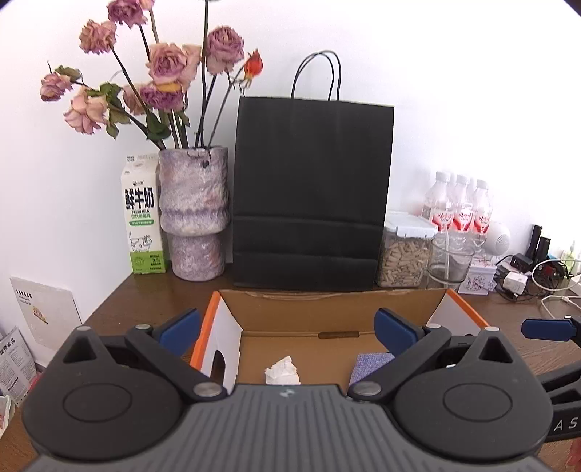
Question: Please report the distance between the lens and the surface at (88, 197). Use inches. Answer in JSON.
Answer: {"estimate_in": 21.4}

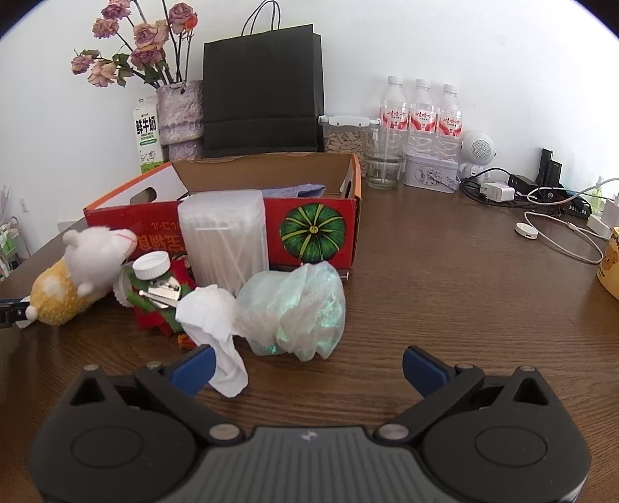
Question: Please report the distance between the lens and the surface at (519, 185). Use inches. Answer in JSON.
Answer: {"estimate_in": 20.4}

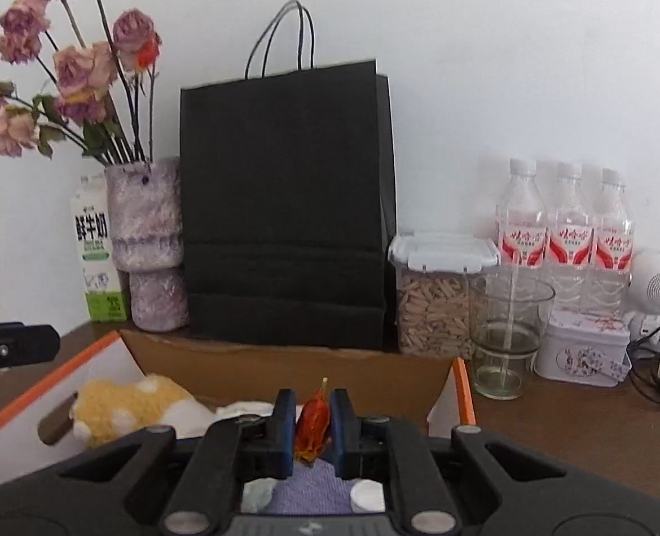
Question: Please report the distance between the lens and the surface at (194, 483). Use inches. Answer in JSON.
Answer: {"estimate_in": 2.4}

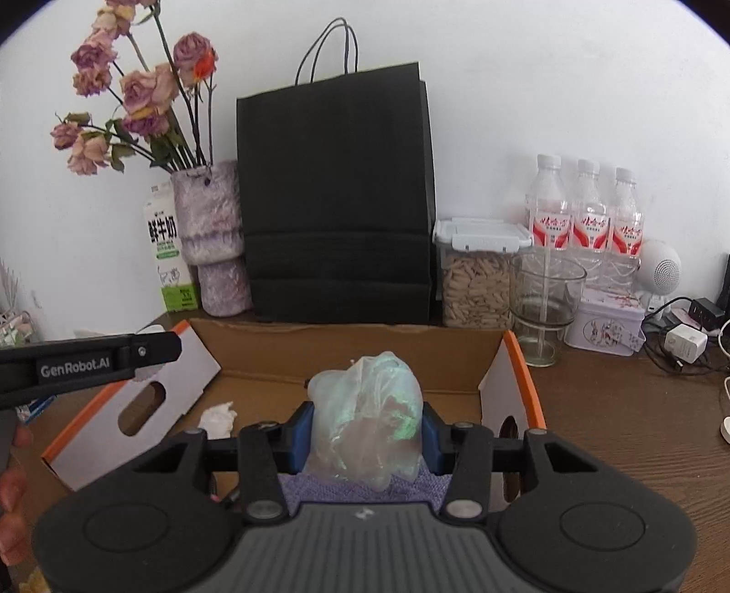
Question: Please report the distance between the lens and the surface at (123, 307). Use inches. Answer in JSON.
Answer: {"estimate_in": 30.2}

